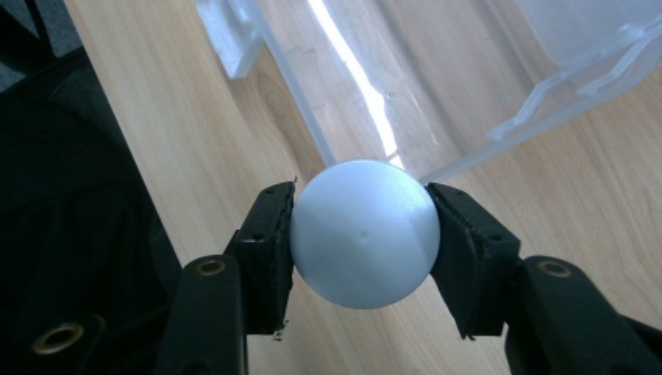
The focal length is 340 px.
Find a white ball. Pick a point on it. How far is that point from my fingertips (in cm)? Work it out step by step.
Where the fingertips would meet: pixel (357, 207), depth ~ 11.2 cm
White ball: pixel (364, 232), depth ~ 8.5 cm
Ahead = object depth - fingertip depth = 8.5 - 11.2 = -2.7 cm
Right of the fingertips ~ 0.0 cm
Down from the fingertips ~ 0.5 cm
Straight-line distance = sqrt(ahead**2 + right**2 + down**2) = sqrt((-2.7)**2 + 0.0**2 + 0.5**2) = 2.7 cm
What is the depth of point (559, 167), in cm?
27.0
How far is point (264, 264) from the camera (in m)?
0.073
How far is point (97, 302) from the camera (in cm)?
32.0
